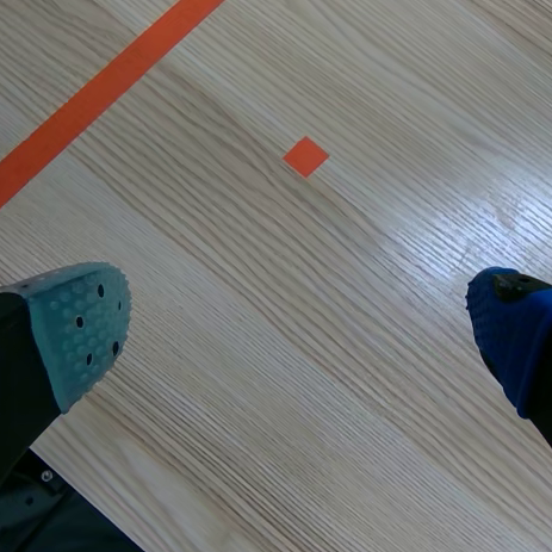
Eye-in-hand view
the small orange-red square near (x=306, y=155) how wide 2.0 cm
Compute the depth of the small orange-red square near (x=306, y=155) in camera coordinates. 27.2 cm
